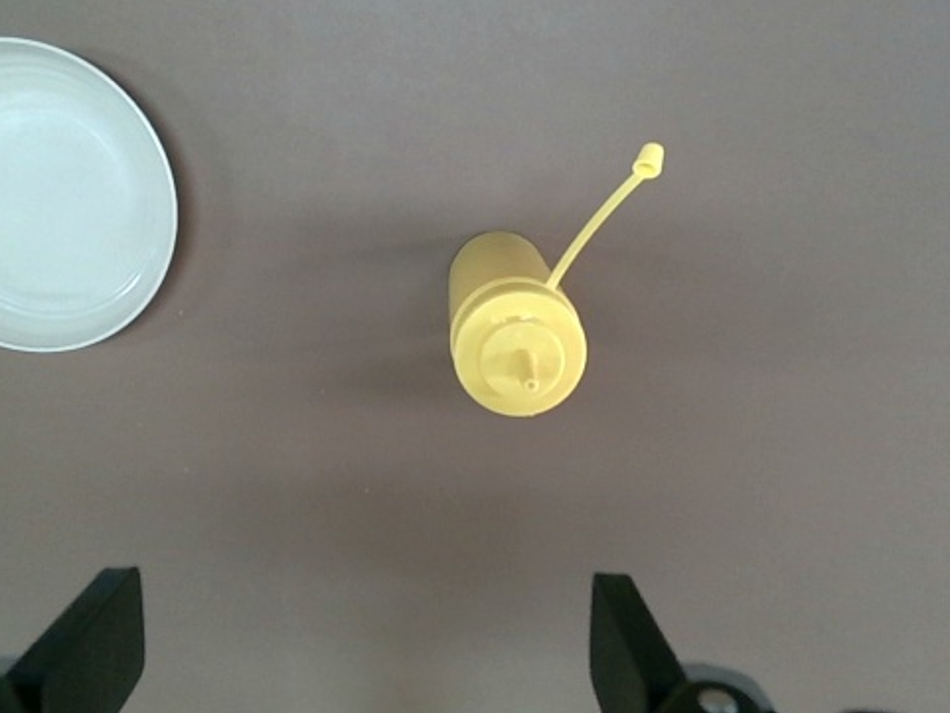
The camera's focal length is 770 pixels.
> how far r the fingers from the yellow squeeze bottle @ (518, 338)
19.9 centimeters
> What is the two-direction offset between the gripper axis and the cream-white plate @ (20, 190)?
left: 25.0 centimeters / up: 10.1 centimeters
> Moving forward 16 centimeters along where it's aimed, does the hand stay short of the cream-white plate @ (20, 190)?
yes
